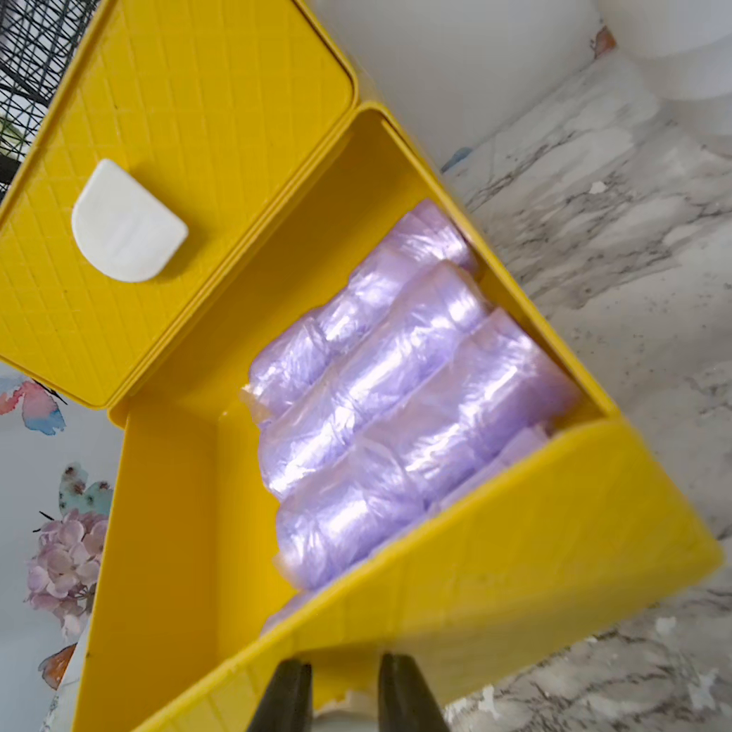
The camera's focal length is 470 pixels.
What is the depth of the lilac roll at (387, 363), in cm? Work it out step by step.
Physical size ≈ 9.8 cm
Edge pixels: (266, 486), (471, 279)
Apparent size = √((471 - 266)² + (486 - 279)²) = 291 px
Distance = focal length · physical size / apparent size = 470 · 9.8 / 291 = 15.8 cm
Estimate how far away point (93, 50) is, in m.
0.15
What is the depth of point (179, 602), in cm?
20.5
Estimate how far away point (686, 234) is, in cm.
22.5
